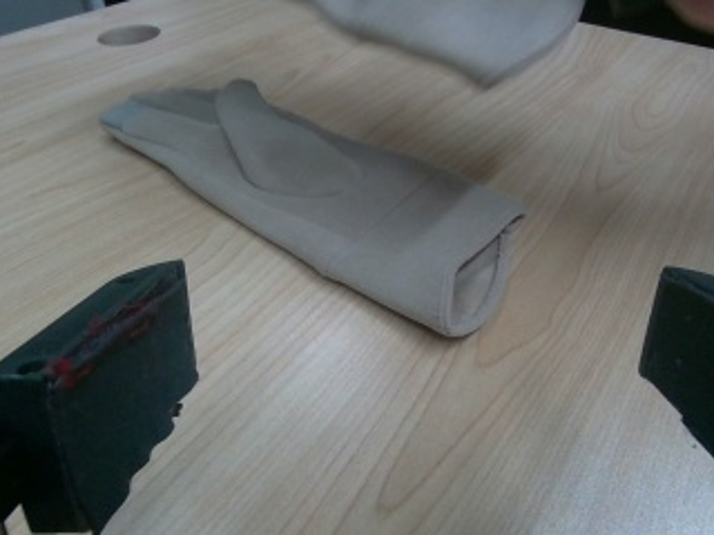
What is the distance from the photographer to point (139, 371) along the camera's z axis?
7.3 cm

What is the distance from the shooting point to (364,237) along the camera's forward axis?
0.686 ft

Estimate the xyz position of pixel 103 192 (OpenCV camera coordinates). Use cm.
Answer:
(-12.5, -3.7, 24.2)

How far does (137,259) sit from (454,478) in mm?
153

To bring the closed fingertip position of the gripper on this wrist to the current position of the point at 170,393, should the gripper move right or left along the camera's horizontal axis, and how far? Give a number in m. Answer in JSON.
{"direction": "left", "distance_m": 0.045}

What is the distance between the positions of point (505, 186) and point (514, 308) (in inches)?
3.25

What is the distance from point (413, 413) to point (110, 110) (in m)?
0.247

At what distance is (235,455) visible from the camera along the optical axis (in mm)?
143

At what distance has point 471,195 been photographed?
0.746ft

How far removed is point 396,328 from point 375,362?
0.053 feet

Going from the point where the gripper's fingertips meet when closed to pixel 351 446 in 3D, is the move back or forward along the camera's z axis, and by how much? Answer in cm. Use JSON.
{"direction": "forward", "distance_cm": 3.2}

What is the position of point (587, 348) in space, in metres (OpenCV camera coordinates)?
(0.081, 0.029, 0.167)

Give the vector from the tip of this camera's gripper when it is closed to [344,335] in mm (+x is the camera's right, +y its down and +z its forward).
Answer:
(-18, 18, 62)

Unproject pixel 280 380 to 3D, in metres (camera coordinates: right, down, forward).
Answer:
(-0.026, 0.038, 0.162)

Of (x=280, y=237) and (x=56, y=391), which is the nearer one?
(x=56, y=391)

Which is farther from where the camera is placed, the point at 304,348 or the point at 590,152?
the point at 590,152

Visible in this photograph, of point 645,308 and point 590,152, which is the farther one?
point 590,152

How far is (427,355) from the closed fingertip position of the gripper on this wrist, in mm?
61

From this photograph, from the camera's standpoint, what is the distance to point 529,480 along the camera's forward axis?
13.5 centimetres

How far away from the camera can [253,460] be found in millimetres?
142

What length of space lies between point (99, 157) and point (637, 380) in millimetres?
276

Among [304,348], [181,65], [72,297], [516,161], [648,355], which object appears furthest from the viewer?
[181,65]

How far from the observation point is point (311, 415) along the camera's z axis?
0.152 metres

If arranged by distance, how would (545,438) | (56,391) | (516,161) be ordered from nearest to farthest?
(56,391) < (545,438) < (516,161)

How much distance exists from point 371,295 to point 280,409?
55 mm

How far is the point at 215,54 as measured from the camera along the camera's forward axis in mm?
372

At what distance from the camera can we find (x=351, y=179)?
24.1cm
